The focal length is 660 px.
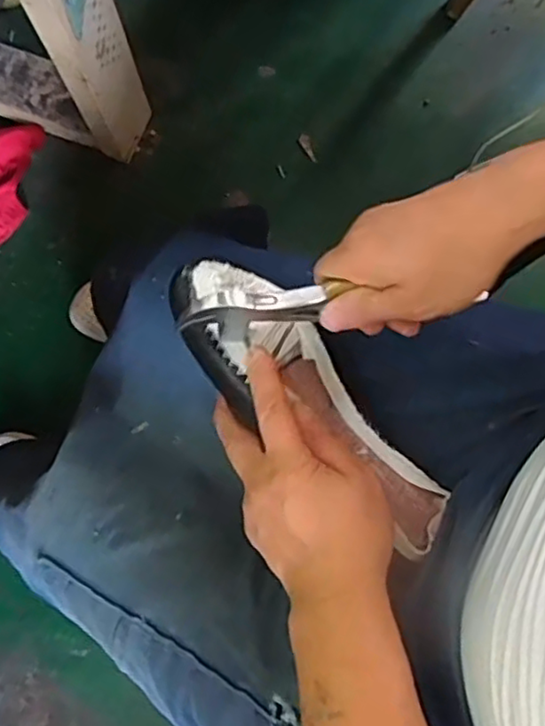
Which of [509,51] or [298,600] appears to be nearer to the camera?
[298,600]

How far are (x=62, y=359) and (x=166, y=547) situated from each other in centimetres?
59.7

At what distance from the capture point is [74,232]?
1.049 m

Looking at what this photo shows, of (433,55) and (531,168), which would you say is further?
(433,55)

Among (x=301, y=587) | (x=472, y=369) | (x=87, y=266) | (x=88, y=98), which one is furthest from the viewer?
(x=87, y=266)

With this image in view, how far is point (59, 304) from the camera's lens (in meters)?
1.019

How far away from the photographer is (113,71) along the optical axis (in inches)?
33.66

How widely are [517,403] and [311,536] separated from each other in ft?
0.527

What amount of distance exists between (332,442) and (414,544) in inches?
3.26

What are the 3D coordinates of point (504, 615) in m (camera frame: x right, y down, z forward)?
(0.113, 0.123, 0.346)

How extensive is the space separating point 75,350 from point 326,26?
71.4 centimetres

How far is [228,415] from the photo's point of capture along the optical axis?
0.442m

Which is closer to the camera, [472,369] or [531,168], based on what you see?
[531,168]

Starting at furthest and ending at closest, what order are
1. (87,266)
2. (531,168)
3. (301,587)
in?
(87,266), (301,587), (531,168)

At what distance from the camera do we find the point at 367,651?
1.180ft

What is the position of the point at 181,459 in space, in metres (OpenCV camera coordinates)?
(-0.073, 0.073, 0.523)

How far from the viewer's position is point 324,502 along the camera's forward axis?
387mm

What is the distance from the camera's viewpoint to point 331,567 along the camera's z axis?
0.383m

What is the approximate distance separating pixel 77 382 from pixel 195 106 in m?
0.495

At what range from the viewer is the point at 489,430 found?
1.429 feet

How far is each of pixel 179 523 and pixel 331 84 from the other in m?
0.827

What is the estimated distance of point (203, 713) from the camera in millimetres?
431

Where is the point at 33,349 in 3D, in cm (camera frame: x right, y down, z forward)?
(-37.5, -2.5, 100.9)
